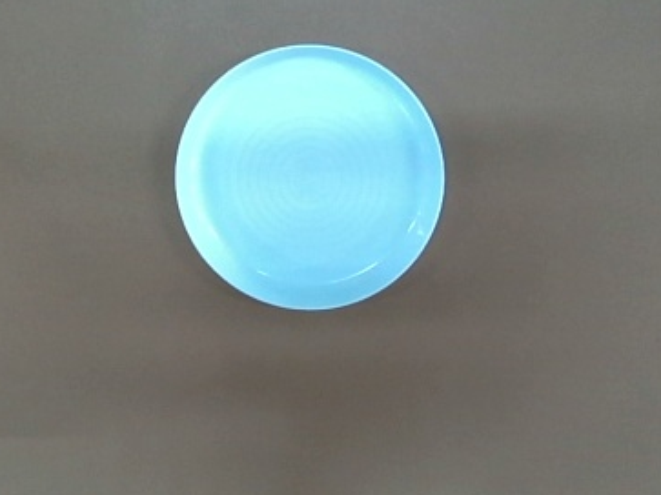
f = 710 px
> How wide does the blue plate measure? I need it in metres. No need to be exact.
roughly 0.18 m
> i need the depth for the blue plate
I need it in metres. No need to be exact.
roughly 0.50 m
